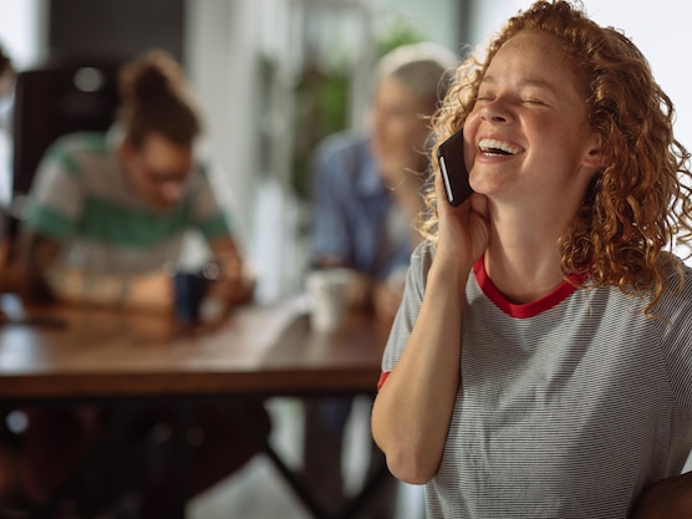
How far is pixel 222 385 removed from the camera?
1976 mm

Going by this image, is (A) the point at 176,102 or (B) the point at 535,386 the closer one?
(B) the point at 535,386

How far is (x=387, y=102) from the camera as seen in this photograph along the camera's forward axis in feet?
9.04

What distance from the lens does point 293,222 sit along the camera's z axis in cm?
668

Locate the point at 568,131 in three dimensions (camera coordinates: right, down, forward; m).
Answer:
(0.24, -0.14, 1.06)

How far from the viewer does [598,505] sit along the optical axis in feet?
3.47

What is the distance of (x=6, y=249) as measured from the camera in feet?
9.11

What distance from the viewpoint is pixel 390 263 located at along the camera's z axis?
2.92m

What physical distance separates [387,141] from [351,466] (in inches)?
69.3

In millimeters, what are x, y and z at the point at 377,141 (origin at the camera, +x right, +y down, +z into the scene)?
(90, -334, 2839)

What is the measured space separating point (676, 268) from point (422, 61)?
1.76 m

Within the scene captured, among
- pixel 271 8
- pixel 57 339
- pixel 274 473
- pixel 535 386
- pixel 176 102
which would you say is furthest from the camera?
pixel 271 8

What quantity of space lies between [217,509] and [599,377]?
278cm

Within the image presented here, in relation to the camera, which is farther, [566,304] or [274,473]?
[274,473]

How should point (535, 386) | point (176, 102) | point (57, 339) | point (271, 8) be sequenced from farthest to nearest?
1. point (271, 8)
2. point (176, 102)
3. point (57, 339)
4. point (535, 386)

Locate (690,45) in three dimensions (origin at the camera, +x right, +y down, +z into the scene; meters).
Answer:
(1.59, -0.99, 4.66)

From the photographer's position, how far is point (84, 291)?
2641 millimetres

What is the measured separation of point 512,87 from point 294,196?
556cm

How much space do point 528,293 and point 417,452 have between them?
0.21 meters

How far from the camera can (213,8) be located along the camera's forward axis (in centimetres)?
625

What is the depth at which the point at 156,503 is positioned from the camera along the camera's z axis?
2557 mm

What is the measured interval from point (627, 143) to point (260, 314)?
5.42ft

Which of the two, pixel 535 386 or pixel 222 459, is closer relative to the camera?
pixel 535 386
